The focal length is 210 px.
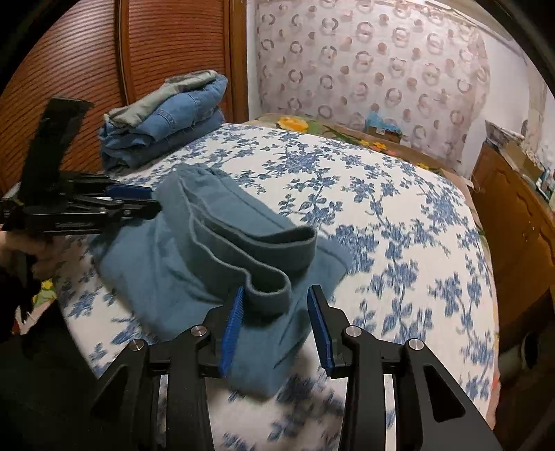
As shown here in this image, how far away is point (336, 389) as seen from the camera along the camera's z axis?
0.357 ft

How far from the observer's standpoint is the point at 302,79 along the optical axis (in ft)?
5.420

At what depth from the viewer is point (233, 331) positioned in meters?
0.084

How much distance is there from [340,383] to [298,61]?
2.277 metres

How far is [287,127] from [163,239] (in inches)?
48.40

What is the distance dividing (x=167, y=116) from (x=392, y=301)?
1.308ft

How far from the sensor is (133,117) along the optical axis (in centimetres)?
25.3

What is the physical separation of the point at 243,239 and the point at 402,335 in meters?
0.141

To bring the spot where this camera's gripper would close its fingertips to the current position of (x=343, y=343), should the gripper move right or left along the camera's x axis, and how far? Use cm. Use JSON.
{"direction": "right", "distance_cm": 2.5}

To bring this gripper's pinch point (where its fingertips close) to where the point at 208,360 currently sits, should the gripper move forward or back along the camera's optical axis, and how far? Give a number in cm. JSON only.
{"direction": "back", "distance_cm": 6.6}

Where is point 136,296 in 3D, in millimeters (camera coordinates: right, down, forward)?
(-104, 45, 133)

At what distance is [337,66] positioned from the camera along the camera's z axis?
142.5cm

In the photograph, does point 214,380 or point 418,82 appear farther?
point 418,82

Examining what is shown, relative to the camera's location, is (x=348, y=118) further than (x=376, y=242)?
Yes

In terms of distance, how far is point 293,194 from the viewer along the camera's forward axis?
0.250m

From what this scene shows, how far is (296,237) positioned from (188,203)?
0.106 m

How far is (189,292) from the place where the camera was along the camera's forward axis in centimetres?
14.3

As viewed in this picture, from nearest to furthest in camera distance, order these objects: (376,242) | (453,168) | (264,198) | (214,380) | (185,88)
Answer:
(214,380) → (376,242) → (264,198) → (185,88) → (453,168)

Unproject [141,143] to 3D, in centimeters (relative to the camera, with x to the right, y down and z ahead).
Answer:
(-22.0, -15.5, 28.0)

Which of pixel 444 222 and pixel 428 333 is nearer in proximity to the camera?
pixel 428 333

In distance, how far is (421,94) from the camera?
121.9 centimetres

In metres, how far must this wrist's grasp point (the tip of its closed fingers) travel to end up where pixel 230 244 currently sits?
0.047

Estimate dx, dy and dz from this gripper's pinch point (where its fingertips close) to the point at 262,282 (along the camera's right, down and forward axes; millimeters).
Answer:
(-10, -7, 10)

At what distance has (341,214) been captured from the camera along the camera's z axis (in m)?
0.225

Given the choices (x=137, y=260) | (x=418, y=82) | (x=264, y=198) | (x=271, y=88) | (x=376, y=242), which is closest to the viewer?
(x=137, y=260)

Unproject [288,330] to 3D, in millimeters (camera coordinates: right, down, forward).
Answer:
(9, 61, 131)

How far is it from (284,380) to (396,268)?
0.137 meters
